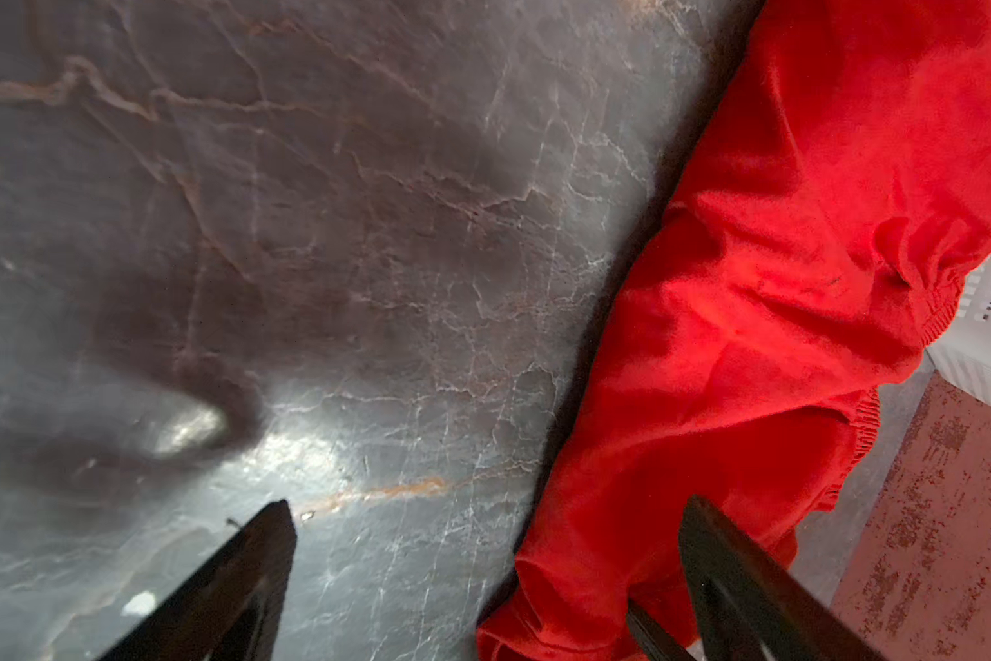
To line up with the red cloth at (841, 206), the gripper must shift right.
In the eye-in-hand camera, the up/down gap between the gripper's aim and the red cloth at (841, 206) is 4.1 cm up.
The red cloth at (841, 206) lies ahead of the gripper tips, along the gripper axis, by 7.8 cm.
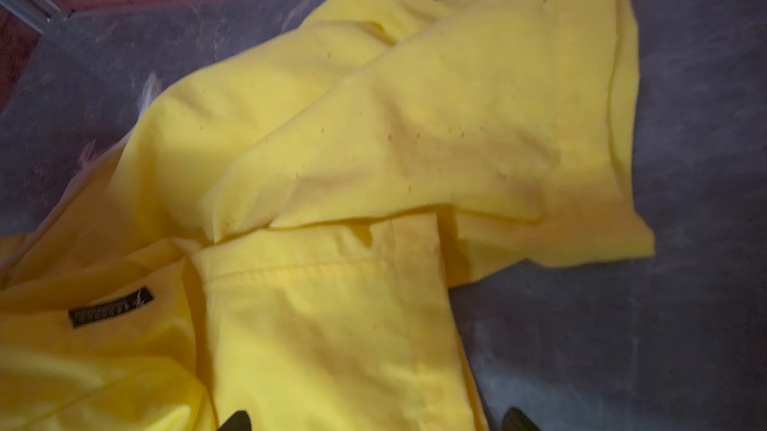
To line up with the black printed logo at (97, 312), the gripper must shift left.
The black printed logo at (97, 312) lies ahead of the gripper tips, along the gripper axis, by 8.6 cm.
